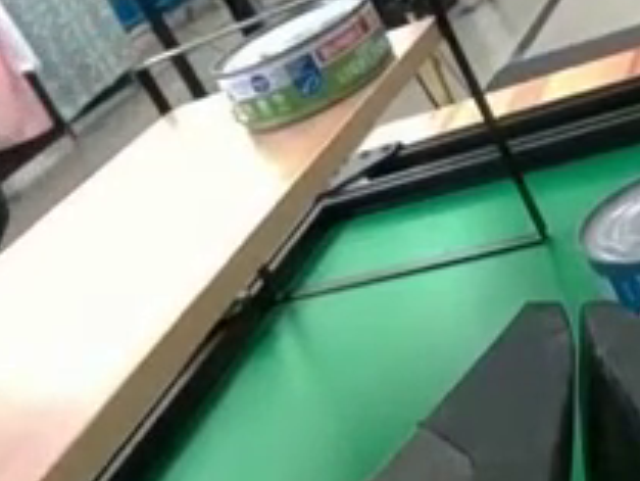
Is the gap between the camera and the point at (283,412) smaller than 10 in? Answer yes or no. No.
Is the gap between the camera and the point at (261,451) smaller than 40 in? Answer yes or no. Yes.
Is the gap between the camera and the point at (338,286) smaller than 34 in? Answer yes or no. Yes.
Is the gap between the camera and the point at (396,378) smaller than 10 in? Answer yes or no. No.
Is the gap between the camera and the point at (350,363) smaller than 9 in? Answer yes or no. No.
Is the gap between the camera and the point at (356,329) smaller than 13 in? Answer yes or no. No.
